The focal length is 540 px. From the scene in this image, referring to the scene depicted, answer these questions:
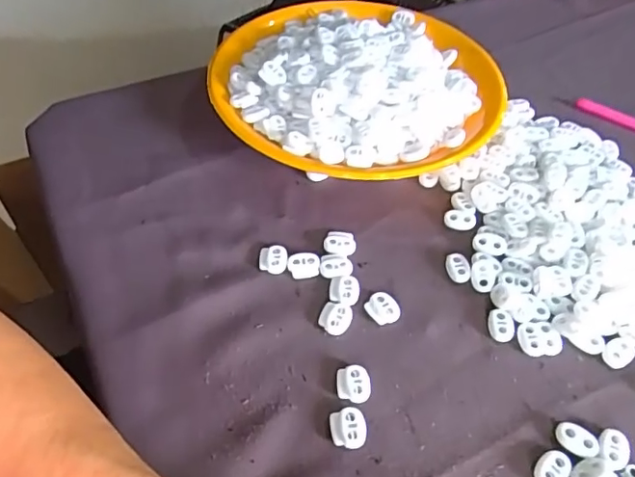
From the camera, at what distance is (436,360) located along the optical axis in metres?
0.330

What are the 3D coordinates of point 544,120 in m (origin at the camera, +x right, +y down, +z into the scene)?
(0.201, -0.104, 0.482)

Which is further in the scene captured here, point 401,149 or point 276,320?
point 401,149

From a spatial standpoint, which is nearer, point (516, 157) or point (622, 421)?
point (622, 421)

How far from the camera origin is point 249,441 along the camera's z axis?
0.291 m

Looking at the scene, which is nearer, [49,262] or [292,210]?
[292,210]

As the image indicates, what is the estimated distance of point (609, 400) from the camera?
12.59 inches

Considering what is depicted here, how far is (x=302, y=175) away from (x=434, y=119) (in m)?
0.112

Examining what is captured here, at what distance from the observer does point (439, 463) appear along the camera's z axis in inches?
11.45

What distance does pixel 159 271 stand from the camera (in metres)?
0.363

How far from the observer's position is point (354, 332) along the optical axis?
340 millimetres

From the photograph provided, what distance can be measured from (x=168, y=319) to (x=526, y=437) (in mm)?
222

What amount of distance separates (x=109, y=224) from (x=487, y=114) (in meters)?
0.306

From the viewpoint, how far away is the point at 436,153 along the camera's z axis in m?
0.408

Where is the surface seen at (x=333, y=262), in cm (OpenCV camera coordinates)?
(1.1, 1.6, 36.8)

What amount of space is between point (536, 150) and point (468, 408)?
234 mm

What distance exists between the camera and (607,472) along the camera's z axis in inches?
11.30

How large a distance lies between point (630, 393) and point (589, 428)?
41mm

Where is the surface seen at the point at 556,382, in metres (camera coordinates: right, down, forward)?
(0.143, 0.086, 0.326)

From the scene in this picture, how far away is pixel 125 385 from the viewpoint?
0.309 metres

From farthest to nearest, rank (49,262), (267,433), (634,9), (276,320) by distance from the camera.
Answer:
(49,262)
(634,9)
(276,320)
(267,433)

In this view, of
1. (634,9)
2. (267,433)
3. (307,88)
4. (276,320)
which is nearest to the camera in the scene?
(267,433)

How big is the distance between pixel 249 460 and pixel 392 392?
3.56 inches
